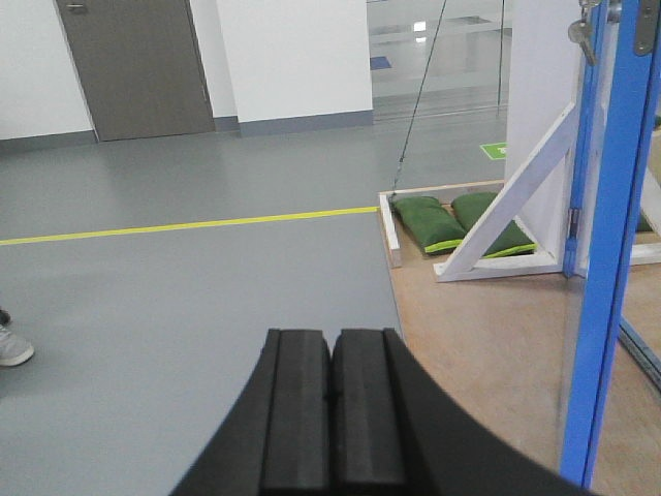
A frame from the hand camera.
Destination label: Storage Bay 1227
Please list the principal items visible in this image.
Door, floor line, green bags, blue frame, shoe, gripper
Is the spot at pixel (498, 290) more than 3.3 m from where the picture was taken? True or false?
false
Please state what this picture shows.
The picture shows an indoor space with a grey floor, viewed from behind a dark gripper.
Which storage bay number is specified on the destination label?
Storage Bay 1227
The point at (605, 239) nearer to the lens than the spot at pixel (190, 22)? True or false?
true
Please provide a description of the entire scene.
The scene is a building interior with white walls and a smooth floor crossed by a strip of yellow. Upright blue framing and a white diagonal brace stand on the right, near some green bags on the ground. Part of a person's foot is visible at the left edge.
